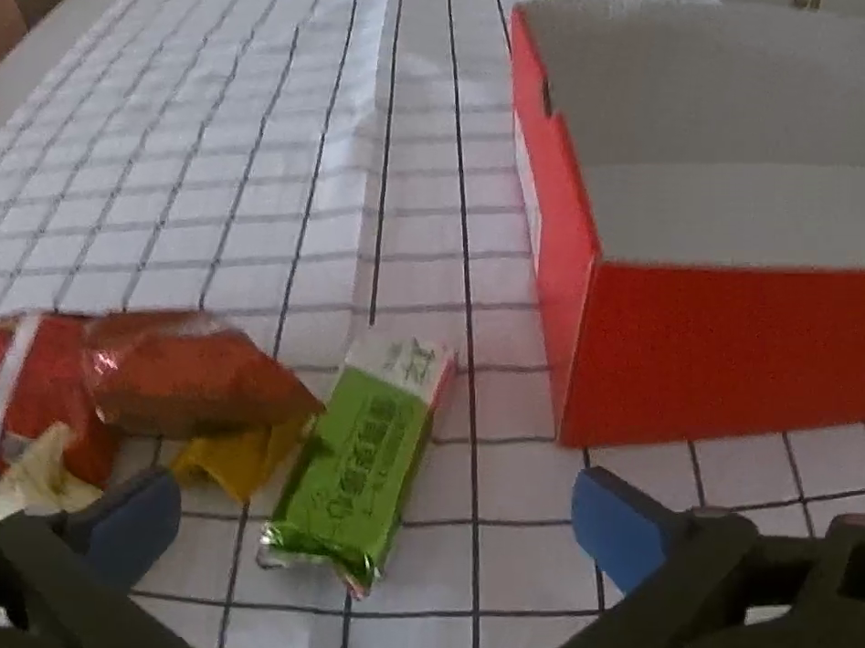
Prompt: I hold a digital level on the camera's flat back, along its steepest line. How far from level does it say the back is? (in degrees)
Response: 41

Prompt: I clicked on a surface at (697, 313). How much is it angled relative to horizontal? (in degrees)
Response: 87

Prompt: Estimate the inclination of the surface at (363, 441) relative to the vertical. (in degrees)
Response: 87

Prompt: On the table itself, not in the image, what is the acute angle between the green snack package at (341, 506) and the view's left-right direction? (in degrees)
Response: 74

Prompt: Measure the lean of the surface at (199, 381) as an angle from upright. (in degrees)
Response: 49

